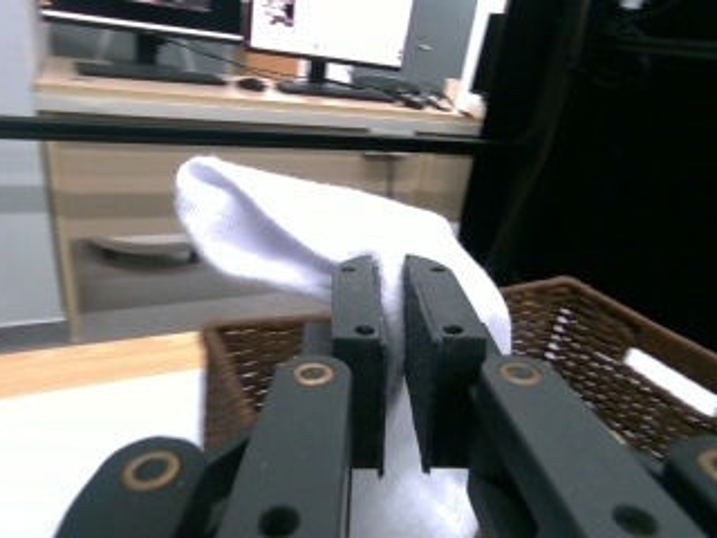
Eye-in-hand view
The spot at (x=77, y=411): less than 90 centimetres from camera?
Yes.

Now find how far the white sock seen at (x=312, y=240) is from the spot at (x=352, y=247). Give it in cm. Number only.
0.9

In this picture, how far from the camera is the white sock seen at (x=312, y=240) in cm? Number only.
10.3

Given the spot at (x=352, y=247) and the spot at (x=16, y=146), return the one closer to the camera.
spot at (x=352, y=247)

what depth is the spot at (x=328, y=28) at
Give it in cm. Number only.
166.3

